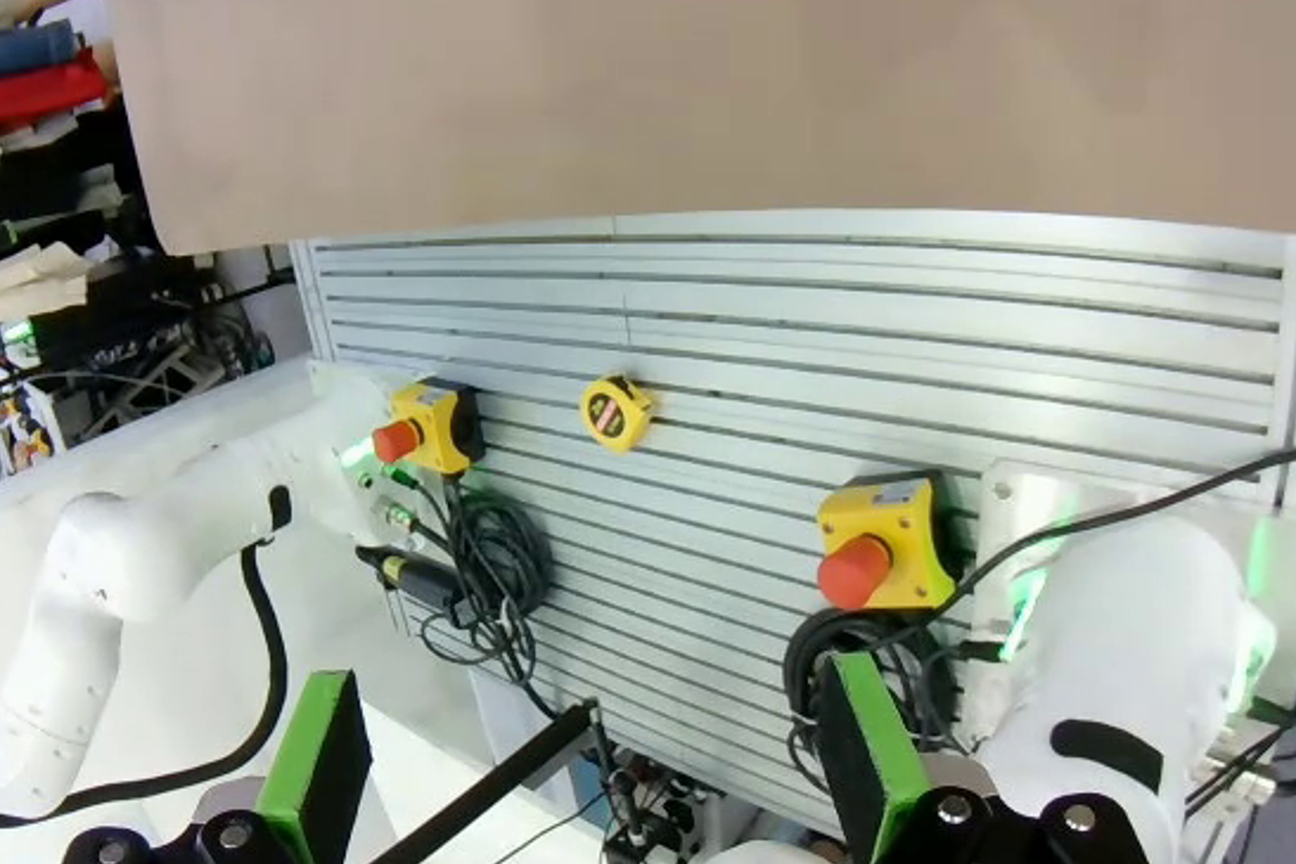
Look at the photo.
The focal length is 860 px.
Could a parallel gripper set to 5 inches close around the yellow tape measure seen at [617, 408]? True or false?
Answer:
True
